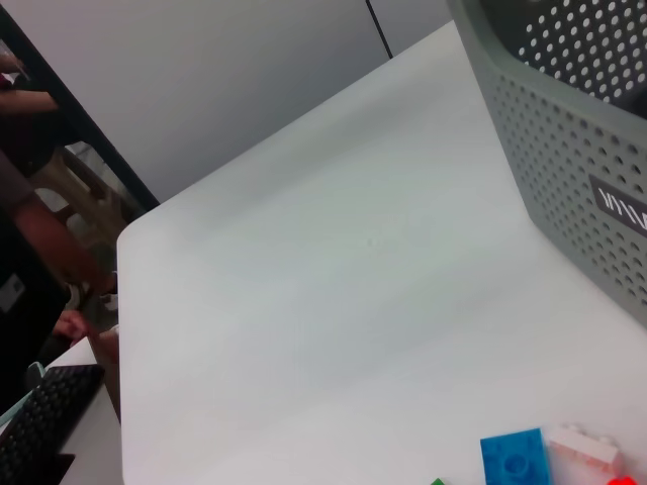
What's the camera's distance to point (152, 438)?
about 0.466 meters
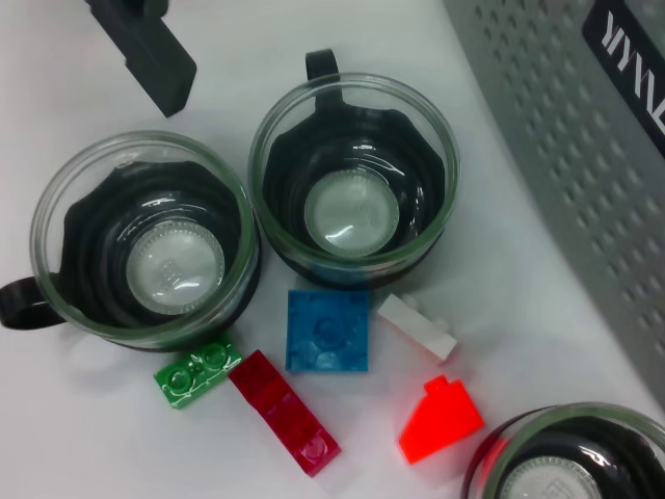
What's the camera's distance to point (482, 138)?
about 0.277 meters
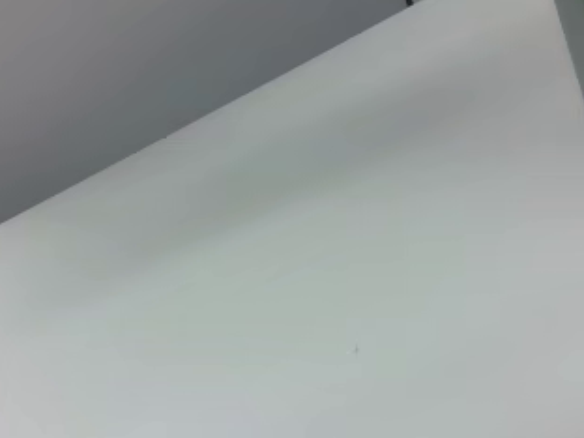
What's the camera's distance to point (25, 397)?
about 0.592 meters
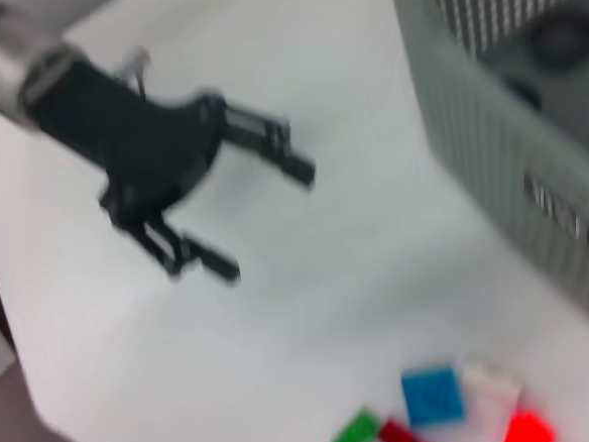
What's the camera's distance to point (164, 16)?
about 0.610 meters
